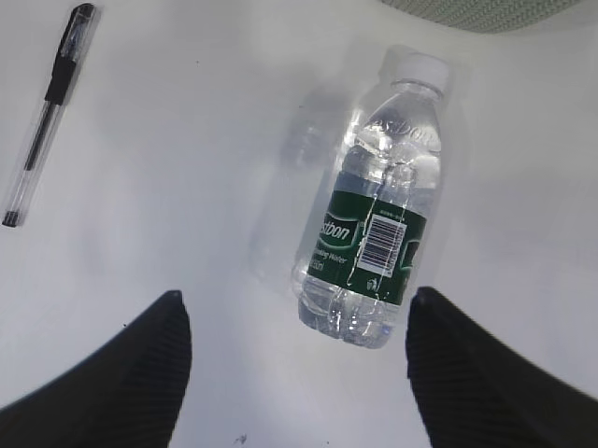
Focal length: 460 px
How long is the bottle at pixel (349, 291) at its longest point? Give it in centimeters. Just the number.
17.6
